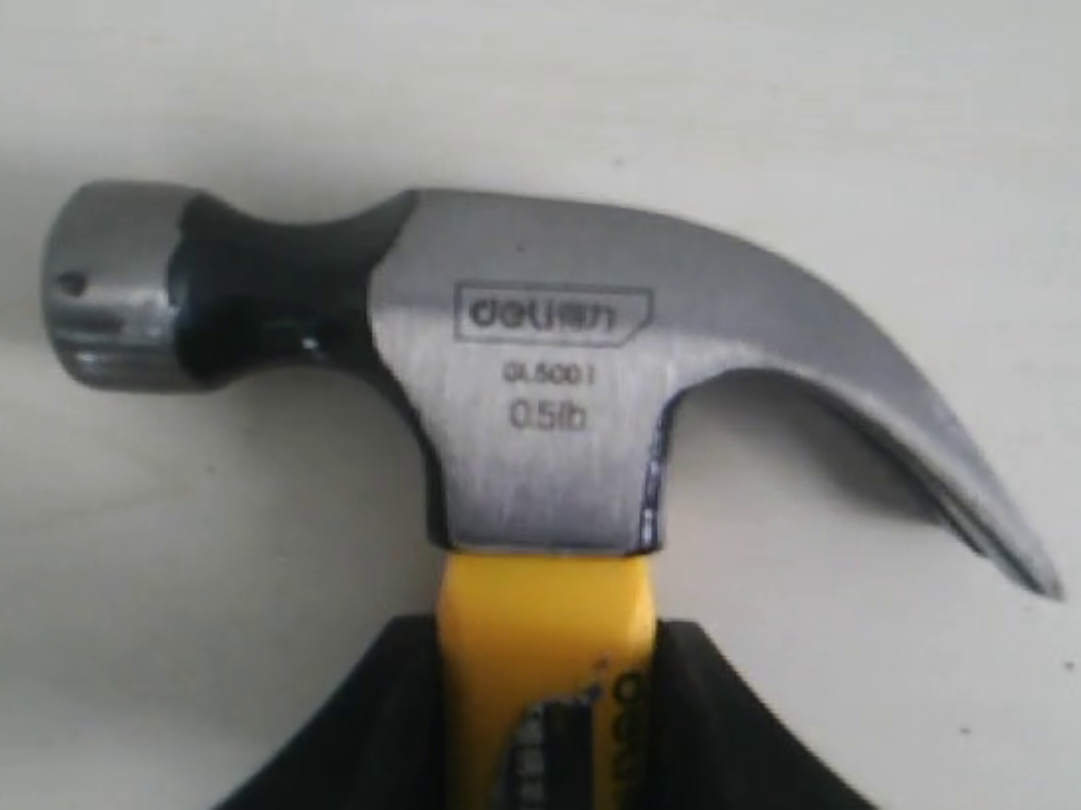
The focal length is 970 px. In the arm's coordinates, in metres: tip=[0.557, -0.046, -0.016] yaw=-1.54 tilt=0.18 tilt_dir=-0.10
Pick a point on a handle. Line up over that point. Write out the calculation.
Handle: at (547, 638)
Spot straight below the gripper: (554, 691)
Gap right in the image ≈ -0.001 m
Gap up in the image ≈ 0.017 m
Image right, in the arm's axes = (cos(yaw), sin(yaw)) = (cos(-1.54), sin(-1.54)) = (0.031, -1.000)
Image up, in the arm's axes = (-sin(yaw), cos(yaw)) = (1.000, 0.031)
Move = gap right * image right + gap up * image up = -0.001 * (0.031, -1.000) + 0.017 * (1.000, 0.031) = (0.017, 0.002) m
New position = tip + move = (0.557, -0.046) + (0.017, 0.002) = (0.574, -0.044) m
Length of the move = sqrt(0.017^2 + 0.002^2) = 0.017 m
Already lined up (within 0.02 m)? 0.017 < 0.02, so yes
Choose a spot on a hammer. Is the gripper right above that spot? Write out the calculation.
Hammer: at (537, 331)
Spot straight below the gripper: (554, 691)
Gap right in the image ≈ -0.003 m
Gap up in the image ≈ 0.046 m
Image right, in the arm's axes = (cos(yaw), sin(yaw)) = (cos(-1.54), sin(-1.54)) = (0.031, -1.000)
Image up, in the arm's axes = (-sin(yaw), cos(yaw)) = (1.000, 0.031)
Move = gap right * image right + gap up * image up = -0.003 * (0.031, -1.000) + 0.046 * (1.000, 0.031) = (0.046, 0.004) m
New position = tip + move = (0.557, -0.046) + (0.046, 0.004) = (0.603, -0.042) m
Length of the move = sqrt(0.046^2 + 0.004^2) = 0.046 m
Lined up (within 0.02 m)? 0.046 >= 0.02, so no
